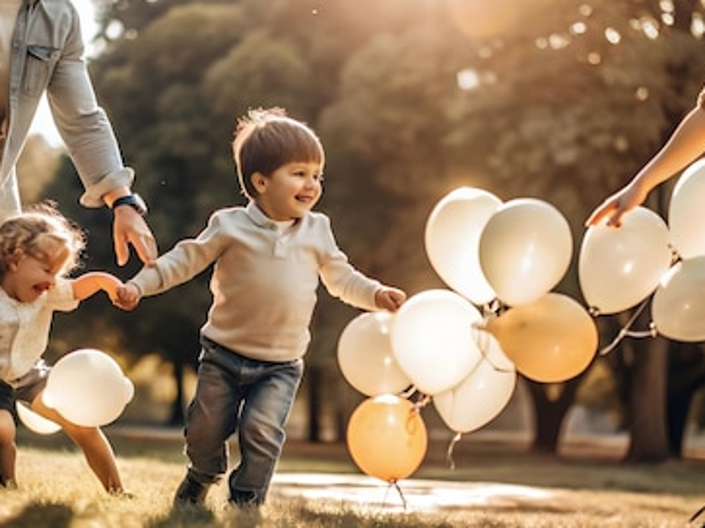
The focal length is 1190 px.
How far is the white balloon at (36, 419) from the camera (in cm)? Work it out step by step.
Edge pixels: (16, 404), (60, 430)
Physical size: about 23.4 cm
Size in pixels = sqrt((60 - 16)^2 + (430 - 404)^2) = 51 px
Depth = focal length * physical size / size in pixels = 1190 * 23.4 / 51 = 546.0 cm
